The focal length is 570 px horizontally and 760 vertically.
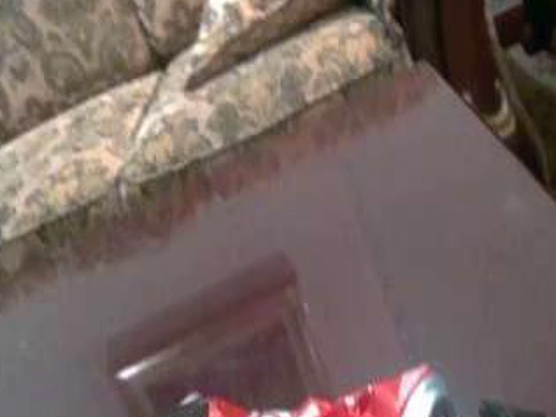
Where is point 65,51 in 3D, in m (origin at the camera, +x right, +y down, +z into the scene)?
(-0.550, -0.306, 1.529)

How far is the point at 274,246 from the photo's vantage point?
1.515 feet

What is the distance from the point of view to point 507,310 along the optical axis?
0.302 metres

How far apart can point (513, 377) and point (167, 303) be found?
0.287m

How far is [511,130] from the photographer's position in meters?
1.013

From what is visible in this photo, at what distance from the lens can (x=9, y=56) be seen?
1.539m

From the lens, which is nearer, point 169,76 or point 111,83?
point 169,76

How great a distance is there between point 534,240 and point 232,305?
0.213 meters

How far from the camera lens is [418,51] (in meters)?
0.972

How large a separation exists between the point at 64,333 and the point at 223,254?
15.2 centimetres

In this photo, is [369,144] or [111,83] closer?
[369,144]

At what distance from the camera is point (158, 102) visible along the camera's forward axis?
1.178m

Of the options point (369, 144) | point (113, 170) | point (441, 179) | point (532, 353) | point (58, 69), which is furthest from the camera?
point (58, 69)

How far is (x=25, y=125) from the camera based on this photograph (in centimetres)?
156.1

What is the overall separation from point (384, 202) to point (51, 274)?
0.378 metres

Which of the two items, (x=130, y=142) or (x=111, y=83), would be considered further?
(x=111, y=83)

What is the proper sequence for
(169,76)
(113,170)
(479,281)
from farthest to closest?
1. (169,76)
2. (113,170)
3. (479,281)

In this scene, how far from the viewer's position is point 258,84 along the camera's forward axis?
3.335 ft

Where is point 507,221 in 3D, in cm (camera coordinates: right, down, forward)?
(14.7, 0.6, 35.7)

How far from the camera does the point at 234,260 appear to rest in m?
0.475

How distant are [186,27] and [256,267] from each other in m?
1.136

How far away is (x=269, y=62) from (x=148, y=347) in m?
0.674

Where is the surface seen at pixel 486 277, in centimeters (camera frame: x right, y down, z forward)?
(12.3, 3.0, 32.7)
